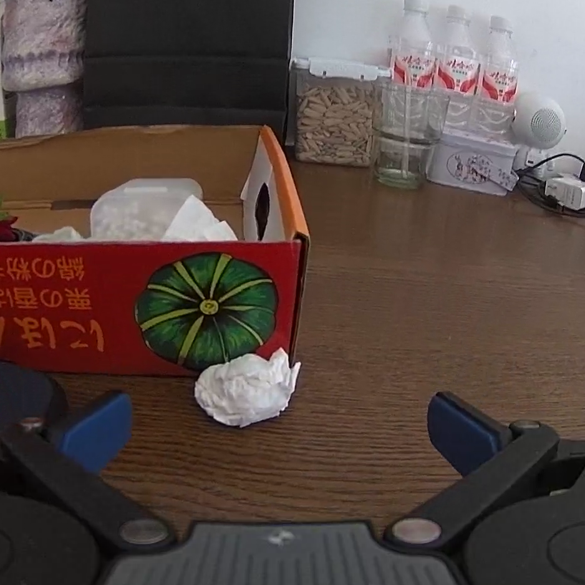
The white tissue located at 244,390 measures 2.7 cm across.
The length of the white tissue located at 244,390 is about 4.4 cm.
In this photo, of the small white bottle located at 459,63 and the white tissue located at 244,390, the one closer to the camera is the white tissue.
The box located at 466,159 sits 50.4 cm from the camera.
